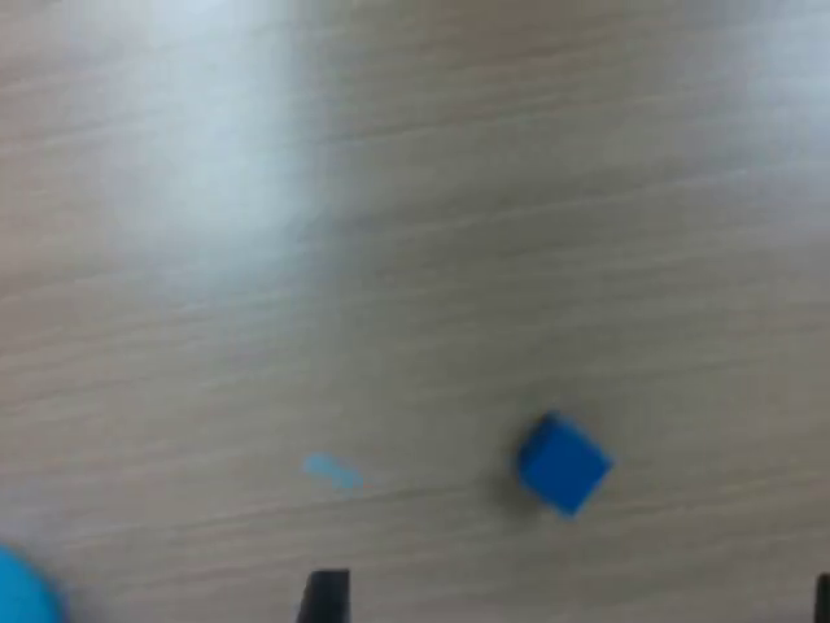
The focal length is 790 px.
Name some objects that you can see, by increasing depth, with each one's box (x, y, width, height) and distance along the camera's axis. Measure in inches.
1. blue cube: [517, 414, 95, 103], 11.8 in
2. light blue strip: [302, 453, 61, 36], 12.8 in

